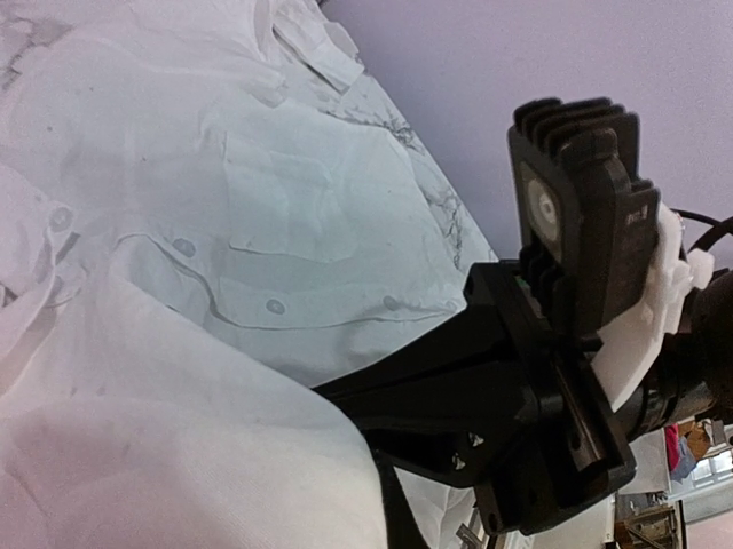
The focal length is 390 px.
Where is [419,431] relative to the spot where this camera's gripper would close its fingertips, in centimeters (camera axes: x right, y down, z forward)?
(1.7, -0.3, 2.0)

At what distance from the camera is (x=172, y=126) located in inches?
9.61

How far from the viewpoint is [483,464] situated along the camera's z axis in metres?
0.120

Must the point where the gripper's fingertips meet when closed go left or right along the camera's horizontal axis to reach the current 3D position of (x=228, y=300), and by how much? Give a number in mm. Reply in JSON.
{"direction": "left", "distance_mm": 80}

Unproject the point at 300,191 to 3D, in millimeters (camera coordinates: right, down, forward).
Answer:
(-51, -63, 312)

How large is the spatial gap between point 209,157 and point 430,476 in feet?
0.802

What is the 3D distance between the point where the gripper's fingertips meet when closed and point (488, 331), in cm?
6.2

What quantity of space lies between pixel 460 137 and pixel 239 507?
64.5 cm

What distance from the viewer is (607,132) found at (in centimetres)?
6.7

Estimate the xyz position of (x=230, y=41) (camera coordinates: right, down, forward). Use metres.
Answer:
(-0.138, -0.237, 0.344)

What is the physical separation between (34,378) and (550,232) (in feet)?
0.644

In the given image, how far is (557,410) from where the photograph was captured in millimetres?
103

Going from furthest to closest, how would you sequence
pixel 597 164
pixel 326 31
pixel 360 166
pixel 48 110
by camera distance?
pixel 326 31
pixel 360 166
pixel 48 110
pixel 597 164

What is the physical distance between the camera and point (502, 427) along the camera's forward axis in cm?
10.3

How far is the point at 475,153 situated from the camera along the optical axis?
0.629m

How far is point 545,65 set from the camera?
0.523 meters

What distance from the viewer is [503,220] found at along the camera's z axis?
649 mm

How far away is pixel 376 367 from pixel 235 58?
1.138ft

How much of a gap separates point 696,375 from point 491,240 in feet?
1.854

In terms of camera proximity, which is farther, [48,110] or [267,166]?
[267,166]

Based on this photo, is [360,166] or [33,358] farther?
[360,166]

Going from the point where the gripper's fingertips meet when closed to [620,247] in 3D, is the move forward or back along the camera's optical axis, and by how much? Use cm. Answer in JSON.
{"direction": "back", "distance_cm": 2.3}

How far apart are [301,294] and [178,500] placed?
0.586ft

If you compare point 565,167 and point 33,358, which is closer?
point 565,167

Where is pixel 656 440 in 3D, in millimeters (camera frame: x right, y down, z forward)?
(645, 378, 634)

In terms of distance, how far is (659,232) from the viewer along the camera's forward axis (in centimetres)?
7.1

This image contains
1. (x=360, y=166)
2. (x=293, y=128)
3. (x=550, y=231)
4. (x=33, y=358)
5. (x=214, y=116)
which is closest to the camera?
(x=550, y=231)
